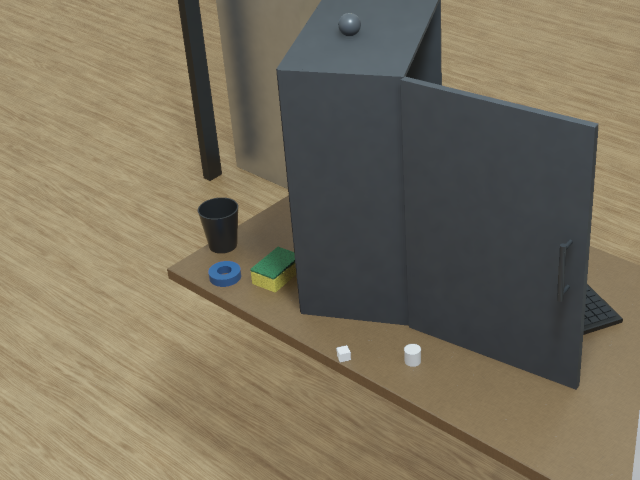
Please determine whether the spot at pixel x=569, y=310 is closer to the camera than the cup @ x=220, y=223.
Yes.
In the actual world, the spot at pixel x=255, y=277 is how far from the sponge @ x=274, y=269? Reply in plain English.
Just about 0.05 m.
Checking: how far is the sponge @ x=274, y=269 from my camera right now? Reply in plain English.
Estimated at 2.47 m.
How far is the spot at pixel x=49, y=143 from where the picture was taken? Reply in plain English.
I'd estimate 4.58 m.
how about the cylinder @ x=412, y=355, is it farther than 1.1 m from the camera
Yes.
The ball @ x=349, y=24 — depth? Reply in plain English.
Close to 2.16 m.
